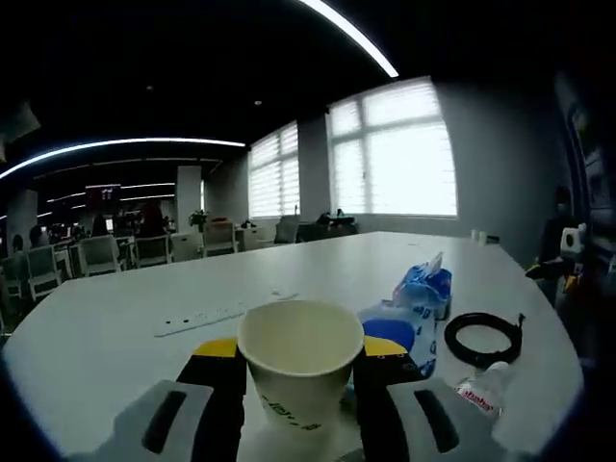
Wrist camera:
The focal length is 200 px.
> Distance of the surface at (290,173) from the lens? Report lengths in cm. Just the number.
343.2
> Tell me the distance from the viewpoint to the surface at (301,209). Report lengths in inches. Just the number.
127.2
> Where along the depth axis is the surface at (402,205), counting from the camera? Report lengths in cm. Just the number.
211.7
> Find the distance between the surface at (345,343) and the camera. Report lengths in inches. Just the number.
3.7
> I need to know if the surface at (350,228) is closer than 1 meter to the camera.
Nope
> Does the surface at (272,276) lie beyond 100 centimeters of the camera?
Nope
